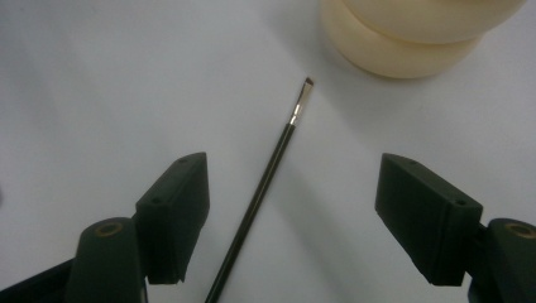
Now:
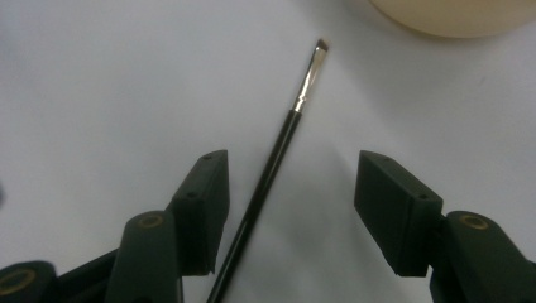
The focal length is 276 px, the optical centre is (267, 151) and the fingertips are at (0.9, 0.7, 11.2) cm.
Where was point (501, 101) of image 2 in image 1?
[435, 122]
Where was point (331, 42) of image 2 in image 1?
[315, 80]
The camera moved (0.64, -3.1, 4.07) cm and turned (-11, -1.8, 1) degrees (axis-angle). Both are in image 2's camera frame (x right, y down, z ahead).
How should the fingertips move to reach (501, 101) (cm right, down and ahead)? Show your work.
Same point in image 1: (435, 122)
Lens distortion: small
With the camera's turn undone = (435, 122) rotated by (11, 1.8, -1) degrees = (453, 62)
Parallax in x = 453 - 501 = -48 px
Pixels from centre = 453 - 267 = 186 px
Depth = (focal length * move right - pixels from centre * move ahead) / parallax = (276 * 0.64 - 186 * 4.07) / (-48) = (176.64 - 757.02) / (-48) = -580.38 / (-48) = 12.1 cm
Right of the camera = (x - centre x) * depth / focal length = (501 - 267) * 12.1 / 276 = 10.3 cm
Down from the camera = (y - centre y) * depth / focal length = (101 - 151) * 12.1 / 276 = -2.2 cm
Offset = (right, down, depth) - fingertips = (10.3, -2.2, 12.1) - (0.9, 0.7, 11.2) = (9.4, -2.9, 0.9) cm
Between the fingers? no
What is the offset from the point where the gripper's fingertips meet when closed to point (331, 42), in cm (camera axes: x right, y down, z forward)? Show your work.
Same point in image 1: (315, 80)
Lens distortion: small
With the camera's turn undone = (315, 80) rotated by (11, 1.8, -1) degrees = (326, 18)
Parallax in y = 18 - 42 = -24 px
Pixels from centre = 18 - 151 = -133 px
Depth = (focal length * move down - pixels from centre * move ahead) / parallax = (276 * (-3.1) - (-133) * 4.07) / (-24) = (-855.6 - (-541.31)) / (-24) = -314.29 / (-24) = 13.1 cm
Right of the camera = (x - centre x) * depth / focal length = (331 - 267) * 13.1 / 276 = 3.0 cm
Down from the camera = (y - centre y) * depth / focal length = (42 - 151) * 13.1 / 276 = -5.2 cm
Offset = (right, down, depth) - fingertips = (3.0, -5.2, 13.1) - (0.9, 0.7, 11.2) = (2.1, -5.9, 1.9) cm
Between the fingers? no
